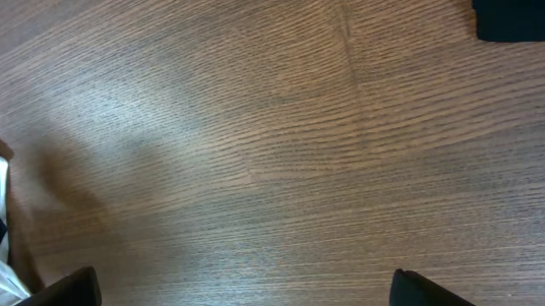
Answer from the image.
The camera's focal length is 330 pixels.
how far away is the point at <480, 204> from the camera in this shot
Roughly is fine.

19 cm.

Say the depth of the point at <365, 96>. Roughly is fine.

About 19 cm.

What's the distance from my viewpoint to the point at <410, 237>? Roughly is fine.

Approximately 20 cm.

the point at <53, 216> vs the point at <519, 54>, which is further away

The farther one is the point at <53, 216>.

What is the distance between the camera and the point at <382, 18>? Roughly is fine.

18 cm from the camera.

I'd like to know the distance between the point at <382, 18> and the point at <410, 237>. Roughly is fine.

Best guess: 13 cm.

Estimate the camera's range to the point at <409, 85>. Roughly is fine.

The depth is 19 cm.

